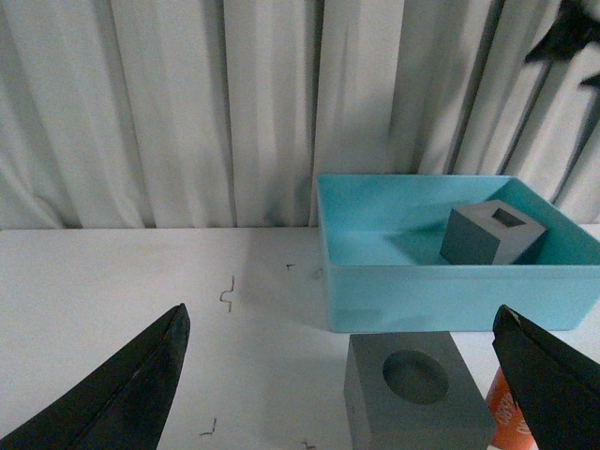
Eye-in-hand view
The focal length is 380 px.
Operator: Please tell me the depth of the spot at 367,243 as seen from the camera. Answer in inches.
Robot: 23.3 in
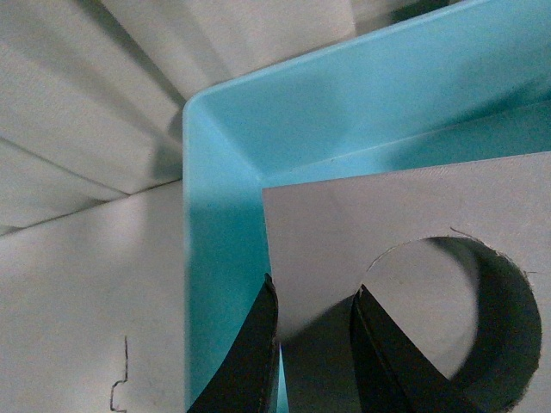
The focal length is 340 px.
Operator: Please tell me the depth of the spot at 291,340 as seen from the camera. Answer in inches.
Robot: 3.6 in
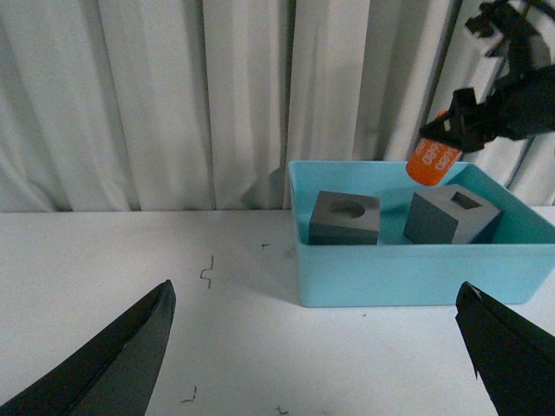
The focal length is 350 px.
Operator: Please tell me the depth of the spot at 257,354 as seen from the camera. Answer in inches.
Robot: 15.0 in
